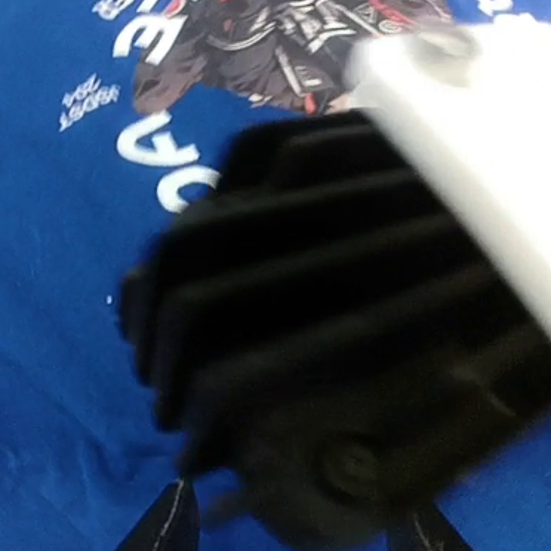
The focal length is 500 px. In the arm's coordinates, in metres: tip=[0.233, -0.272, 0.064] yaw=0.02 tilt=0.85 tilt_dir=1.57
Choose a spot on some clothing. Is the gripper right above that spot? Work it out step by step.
Clothing: at (52, 64)
Where the gripper would land: (290, 489)
Offset right in the image ≈ -0.110 m
Offset up in the image ≈ 0.176 m
Image right, in the arm's axes = (cos(yaw), sin(yaw)) = (cos(0.02), sin(0.02)) = (1.000, 0.020)
Image up, in the arm's axes = (-sin(yaw), cos(yaw)) = (-0.020, 1.000)
Move = offset right · image right + offset up · image up = -0.110 · (1.000, 0.020) + 0.176 · (-0.020, 1.000) = (-0.114, 0.174) m
Goal = tip + move = (0.233, -0.272) + (-0.114, 0.174) = (0.119, -0.098) m
Length of the move = √((-0.114)² + 0.174²) = 0.208 m
Lined up (within 0.02 m)? 0.208 ≥ 0.02, so no
